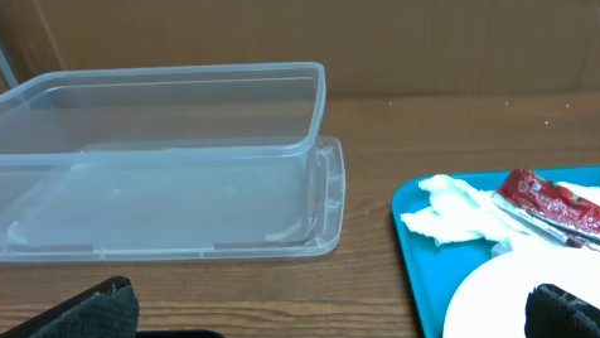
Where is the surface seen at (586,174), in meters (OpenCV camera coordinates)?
(0.279, 0.006, 0.374)

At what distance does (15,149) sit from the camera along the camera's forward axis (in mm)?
424

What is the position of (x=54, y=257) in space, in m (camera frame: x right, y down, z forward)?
(-0.207, 0.075, 0.368)

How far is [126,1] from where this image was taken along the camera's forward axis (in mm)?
601

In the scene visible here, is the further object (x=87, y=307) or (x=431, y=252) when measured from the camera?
(x=431, y=252)

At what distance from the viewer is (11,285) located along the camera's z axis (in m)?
0.35

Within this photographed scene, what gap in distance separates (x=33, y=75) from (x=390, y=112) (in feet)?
1.88

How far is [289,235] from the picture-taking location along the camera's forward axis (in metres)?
0.35

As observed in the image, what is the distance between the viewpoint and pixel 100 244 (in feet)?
1.21

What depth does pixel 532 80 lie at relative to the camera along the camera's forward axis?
1.861ft

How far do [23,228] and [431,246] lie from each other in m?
0.34

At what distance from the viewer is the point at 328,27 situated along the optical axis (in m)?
0.57

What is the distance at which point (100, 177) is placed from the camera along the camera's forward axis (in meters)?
0.33

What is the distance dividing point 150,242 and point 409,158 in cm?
27.5

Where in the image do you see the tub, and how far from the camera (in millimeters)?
(144, 154), 304 millimeters

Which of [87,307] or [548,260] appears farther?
[548,260]

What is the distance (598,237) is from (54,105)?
1.780 feet

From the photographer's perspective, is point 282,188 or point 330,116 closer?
point 282,188
